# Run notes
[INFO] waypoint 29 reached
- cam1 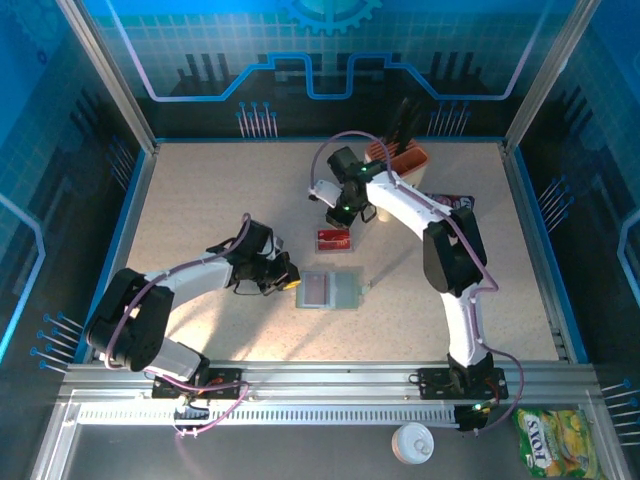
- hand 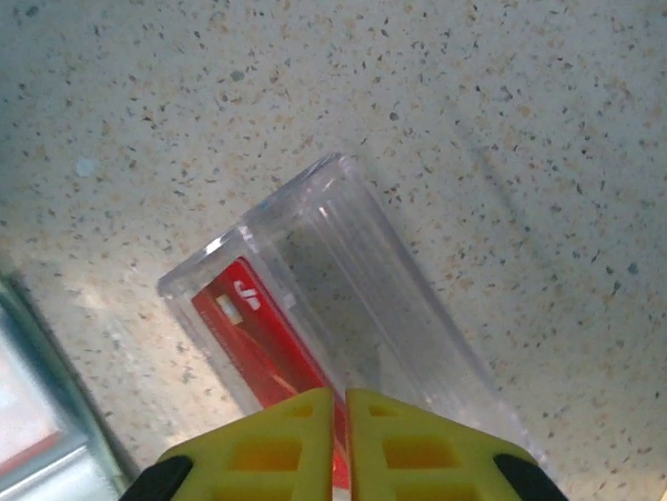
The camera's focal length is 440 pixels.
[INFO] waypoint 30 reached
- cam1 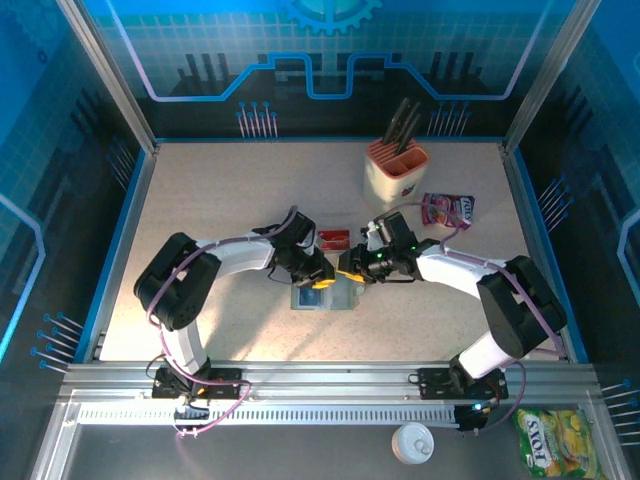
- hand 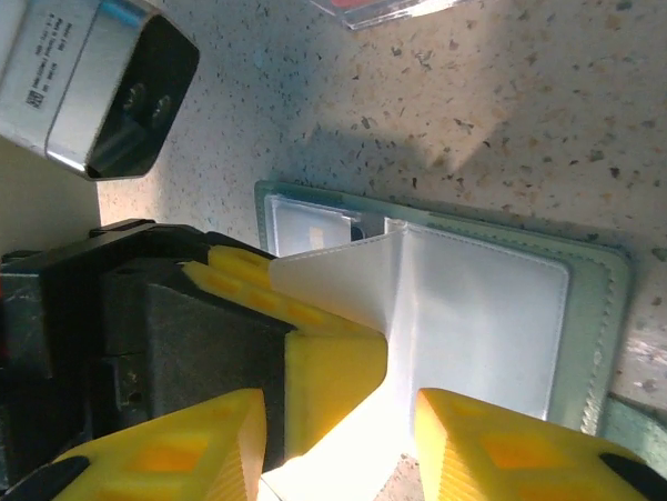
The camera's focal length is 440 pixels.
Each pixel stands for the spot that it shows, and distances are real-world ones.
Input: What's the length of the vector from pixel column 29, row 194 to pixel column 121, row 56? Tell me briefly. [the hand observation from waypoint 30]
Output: ~5.6 centimetres
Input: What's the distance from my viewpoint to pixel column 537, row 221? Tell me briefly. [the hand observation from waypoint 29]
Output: 16.7 centimetres or so.
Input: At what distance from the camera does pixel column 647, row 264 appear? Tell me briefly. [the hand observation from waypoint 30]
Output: Roughly 10.0 centimetres.
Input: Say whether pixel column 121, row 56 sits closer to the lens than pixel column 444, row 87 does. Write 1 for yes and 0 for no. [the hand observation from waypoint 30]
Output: 1
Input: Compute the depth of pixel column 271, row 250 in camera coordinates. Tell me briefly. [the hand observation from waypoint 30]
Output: 22.7 centimetres or so.
